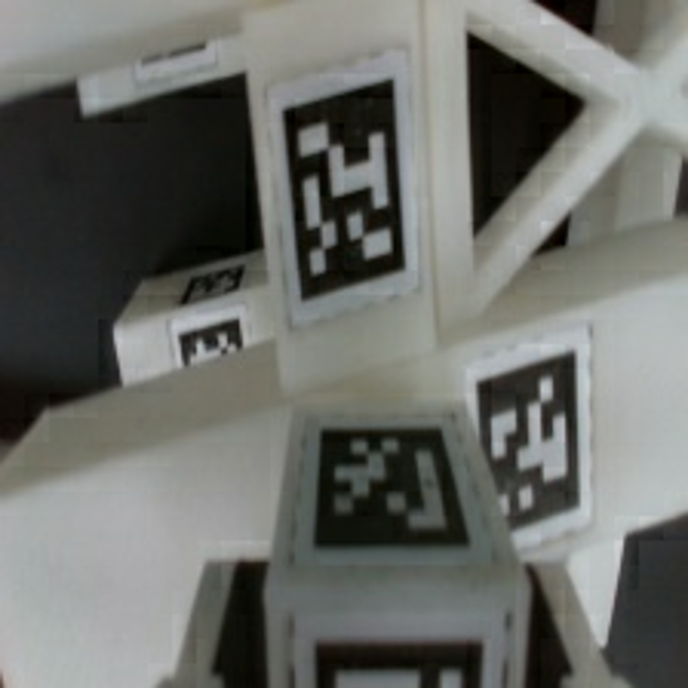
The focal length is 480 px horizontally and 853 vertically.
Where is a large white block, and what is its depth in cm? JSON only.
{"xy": [394, 560], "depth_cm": 6.1}
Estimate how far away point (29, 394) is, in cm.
18.9
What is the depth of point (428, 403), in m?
0.094
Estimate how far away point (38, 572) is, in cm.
9.2
